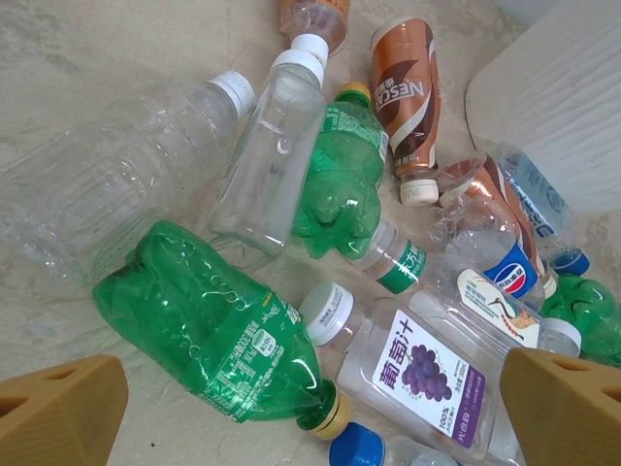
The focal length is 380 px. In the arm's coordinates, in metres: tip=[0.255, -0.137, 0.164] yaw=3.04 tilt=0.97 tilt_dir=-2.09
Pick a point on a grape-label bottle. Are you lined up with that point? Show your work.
Grape-label bottle: at (427, 379)
Where the gripper would land if lowered vertically: (191, 376)
Gap right in the picture ~ 0.154 m
Gap up in the picture ~ 0.003 m
Picture right, in the arm's axes = (cos(yaw), sin(yaw)) = (cos(3.04), sin(3.04)) = (-0.995, 0.101)
Picture up, in the arm's axes = (-sin(yaw), cos(yaw)) = (-0.101, -0.995)
Move = gap right * picture right + gap up * picture up = 0.154 * (-0.995, 0.101) + 0.003 * (-0.101, -0.995) = (-0.154, 0.013) m
New position = tip + move = (0.255, -0.137) + (-0.154, 0.013) = (0.101, -0.124) m
Distance to move = sqrt((-0.154)**2 + 0.013**2) = 0.155 m
Lined up (within 0.02 m)? 0.155 >= 0.02, so no
